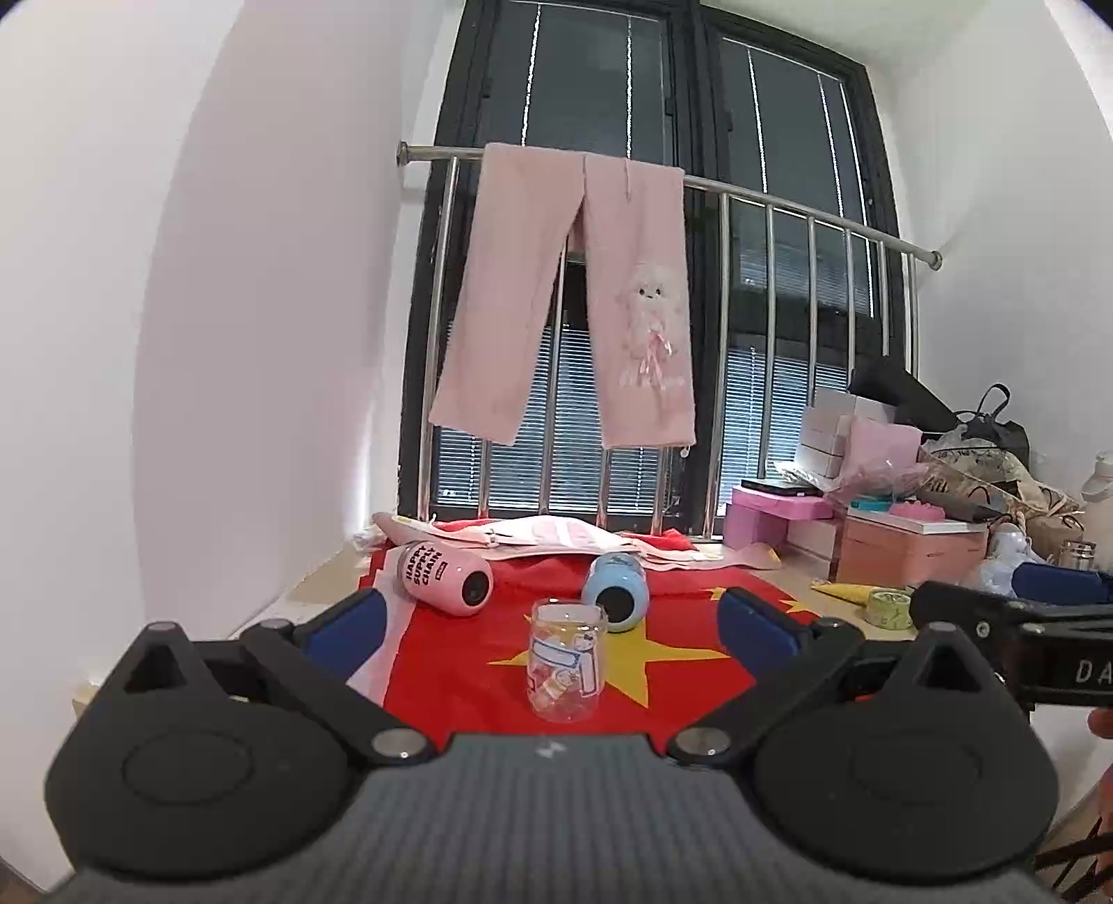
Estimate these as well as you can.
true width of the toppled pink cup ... 8.1 centimeters
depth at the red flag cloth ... 46.1 centimeters
